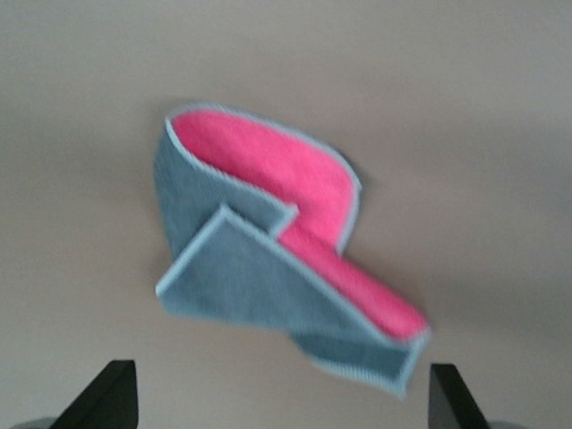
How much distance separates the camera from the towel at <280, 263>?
The towel at <280, 263> sits about 0.319 meters away.
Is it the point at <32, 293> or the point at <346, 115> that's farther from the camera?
The more distant is the point at <32, 293>.
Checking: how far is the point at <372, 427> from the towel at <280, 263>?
My estimate is 0.164 meters.
